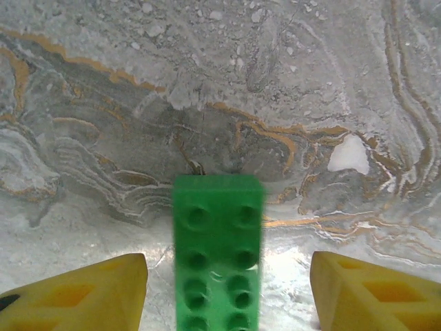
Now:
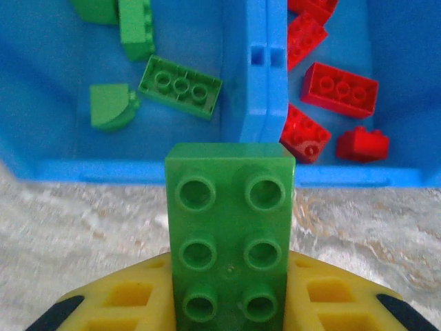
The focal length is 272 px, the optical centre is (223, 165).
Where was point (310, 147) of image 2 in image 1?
out of view
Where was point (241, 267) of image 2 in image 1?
moved
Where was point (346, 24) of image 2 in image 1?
out of view
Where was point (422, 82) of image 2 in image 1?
out of view
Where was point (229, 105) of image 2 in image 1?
out of view
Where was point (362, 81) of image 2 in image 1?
out of view
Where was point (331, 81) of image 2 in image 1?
out of view
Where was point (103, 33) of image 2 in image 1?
out of view
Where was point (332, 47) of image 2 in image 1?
out of view
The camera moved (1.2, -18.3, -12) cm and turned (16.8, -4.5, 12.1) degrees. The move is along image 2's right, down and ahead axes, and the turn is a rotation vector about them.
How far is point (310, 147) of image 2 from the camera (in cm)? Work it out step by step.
In image 1: out of view, so can't triangulate
Depth ≈ 23.9 cm
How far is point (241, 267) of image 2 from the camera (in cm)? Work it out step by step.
In image 1: it moved, so can't triangulate
Depth ≈ 7.1 cm
